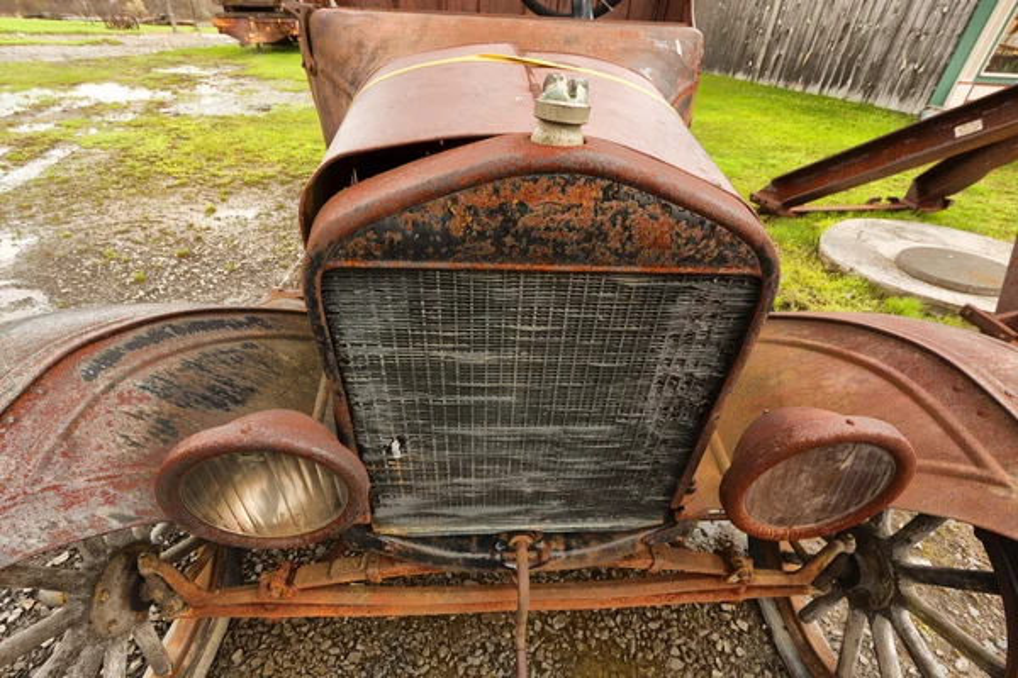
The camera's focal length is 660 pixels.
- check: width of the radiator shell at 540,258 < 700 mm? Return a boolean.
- true
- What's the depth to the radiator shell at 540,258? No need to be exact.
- 743 mm
